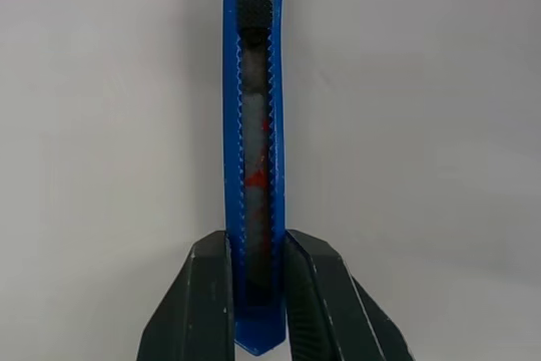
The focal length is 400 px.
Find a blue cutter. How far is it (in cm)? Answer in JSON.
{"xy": [253, 149], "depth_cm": 9.4}
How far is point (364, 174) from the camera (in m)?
0.099
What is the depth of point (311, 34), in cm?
9.9
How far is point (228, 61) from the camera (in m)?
0.095
